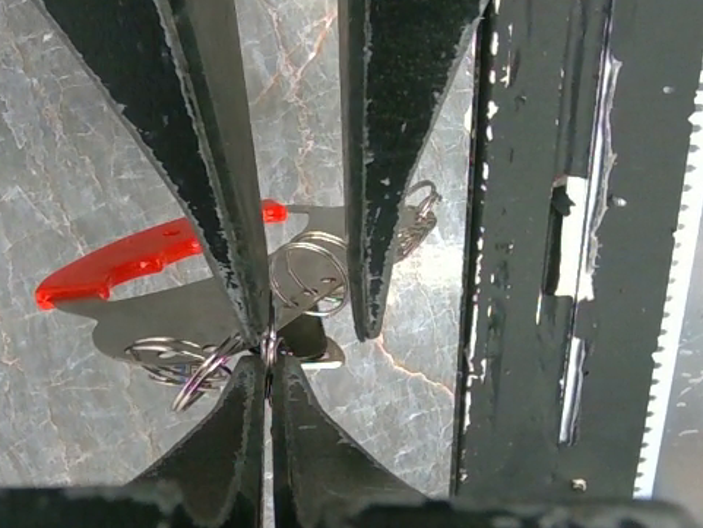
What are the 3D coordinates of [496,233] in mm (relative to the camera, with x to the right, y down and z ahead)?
(81, -17, 375)

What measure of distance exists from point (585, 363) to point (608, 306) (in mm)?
37

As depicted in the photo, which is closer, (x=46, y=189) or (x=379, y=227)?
(x=379, y=227)

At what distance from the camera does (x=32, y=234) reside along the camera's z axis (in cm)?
34.0

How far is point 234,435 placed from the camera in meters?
0.09

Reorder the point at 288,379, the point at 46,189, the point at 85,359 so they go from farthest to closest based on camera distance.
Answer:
the point at 85,359 > the point at 46,189 > the point at 288,379

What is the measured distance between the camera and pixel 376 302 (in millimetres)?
117

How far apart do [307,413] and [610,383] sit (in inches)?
13.70

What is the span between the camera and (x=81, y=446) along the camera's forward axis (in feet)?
1.23

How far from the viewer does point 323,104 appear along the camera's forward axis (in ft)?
1.13

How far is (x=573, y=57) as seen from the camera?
1.163 ft

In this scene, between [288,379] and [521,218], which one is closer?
[288,379]

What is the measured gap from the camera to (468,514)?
0.03 meters

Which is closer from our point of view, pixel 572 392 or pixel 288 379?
pixel 288 379

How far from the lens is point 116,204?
0.34m

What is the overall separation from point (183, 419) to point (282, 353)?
265 mm

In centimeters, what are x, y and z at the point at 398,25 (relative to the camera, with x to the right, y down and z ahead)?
(0.5, -2.9, 7.8)

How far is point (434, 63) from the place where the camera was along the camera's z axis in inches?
3.26

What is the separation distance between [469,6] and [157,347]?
0.326 feet

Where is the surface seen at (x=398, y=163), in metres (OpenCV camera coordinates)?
(0.006, -0.015, 0.094)

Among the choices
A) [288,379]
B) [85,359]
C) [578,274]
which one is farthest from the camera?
[578,274]

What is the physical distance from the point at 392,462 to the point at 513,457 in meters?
0.08

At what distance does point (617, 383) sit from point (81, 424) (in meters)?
0.33
